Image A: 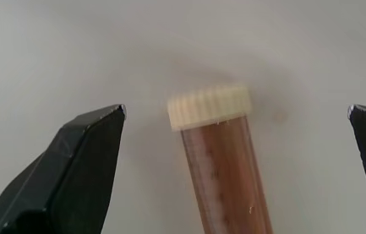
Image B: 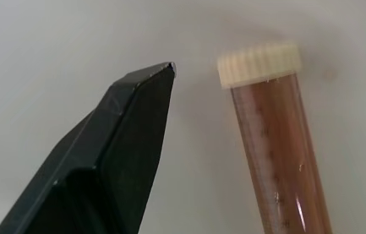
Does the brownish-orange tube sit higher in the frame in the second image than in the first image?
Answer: yes
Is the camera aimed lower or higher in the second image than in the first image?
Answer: lower
